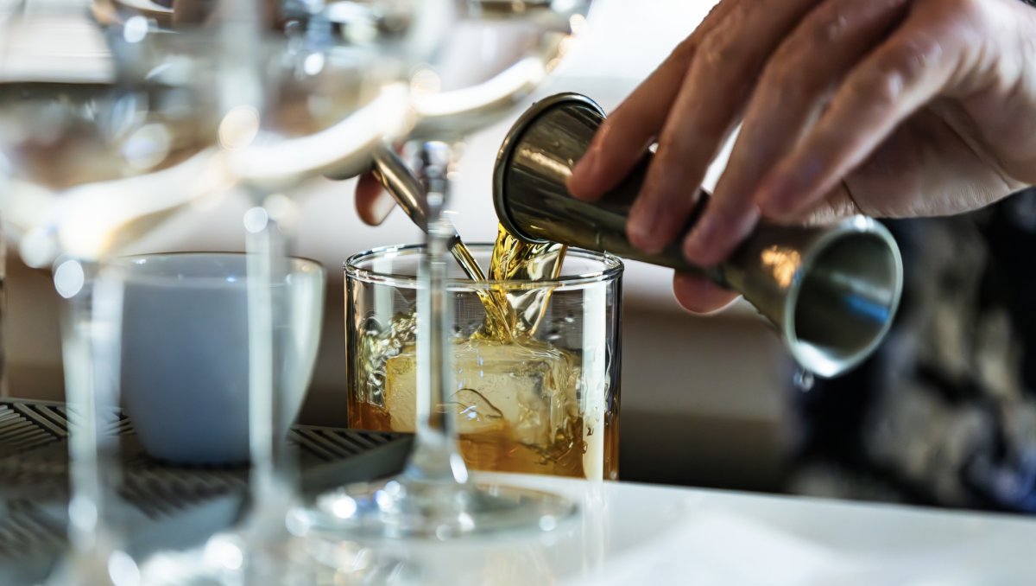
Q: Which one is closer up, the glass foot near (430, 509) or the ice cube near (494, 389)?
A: glass foot
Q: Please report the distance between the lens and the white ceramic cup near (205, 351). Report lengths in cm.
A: 46.8
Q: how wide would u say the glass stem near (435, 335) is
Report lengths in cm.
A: 0.8
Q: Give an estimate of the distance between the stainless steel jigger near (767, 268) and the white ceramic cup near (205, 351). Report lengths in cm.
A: 15.7
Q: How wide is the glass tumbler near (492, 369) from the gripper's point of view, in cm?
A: 9.0
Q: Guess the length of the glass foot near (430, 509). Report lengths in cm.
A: 7.7
